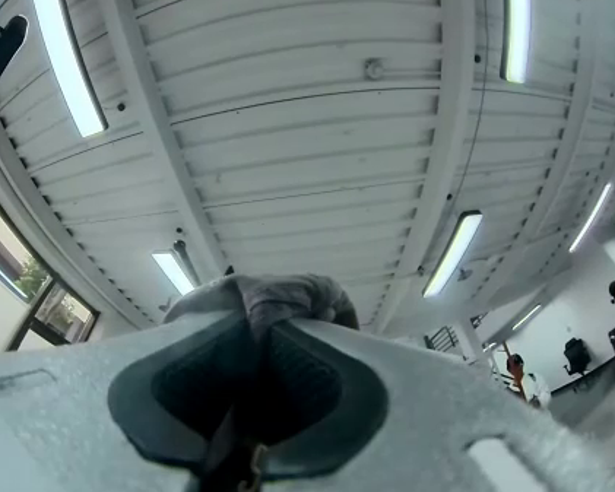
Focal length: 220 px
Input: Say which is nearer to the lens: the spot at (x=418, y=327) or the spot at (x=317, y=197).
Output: Going with the spot at (x=317, y=197).
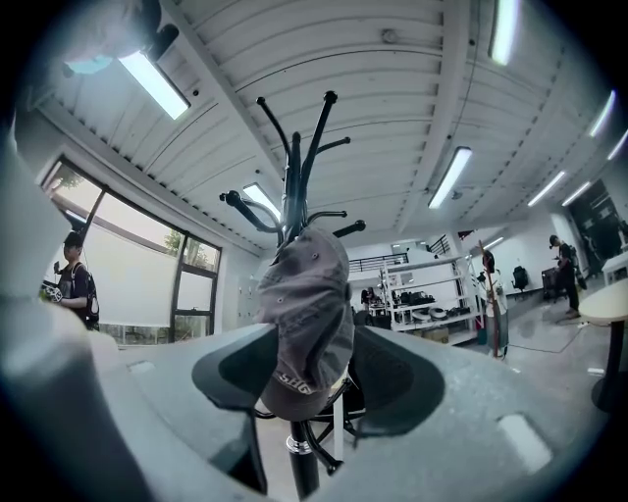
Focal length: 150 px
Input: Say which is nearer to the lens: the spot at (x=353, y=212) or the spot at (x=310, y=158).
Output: Going with the spot at (x=310, y=158).
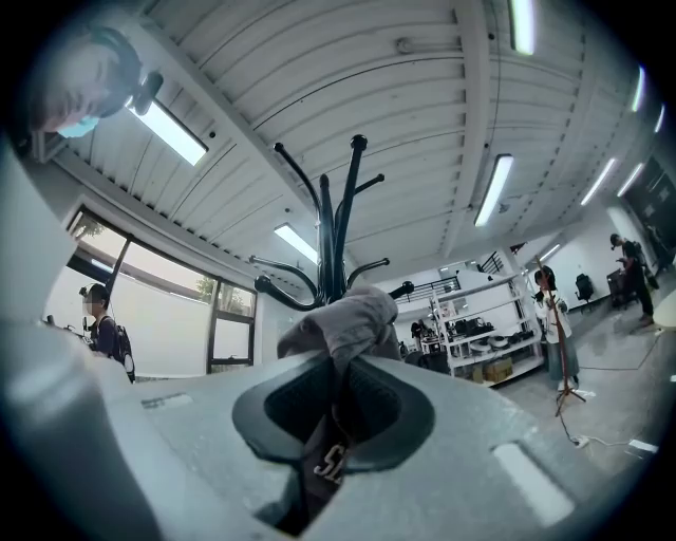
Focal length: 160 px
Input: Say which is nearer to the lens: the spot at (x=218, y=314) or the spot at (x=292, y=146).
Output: Going with the spot at (x=292, y=146).
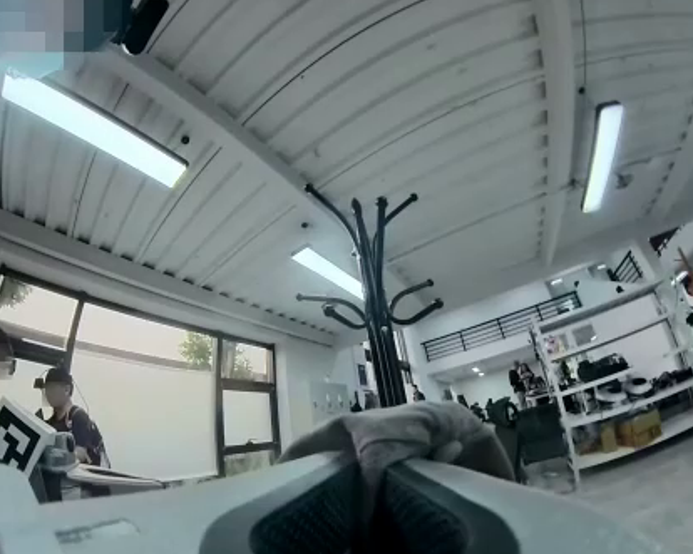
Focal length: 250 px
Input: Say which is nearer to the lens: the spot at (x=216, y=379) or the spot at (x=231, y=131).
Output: Going with the spot at (x=231, y=131).
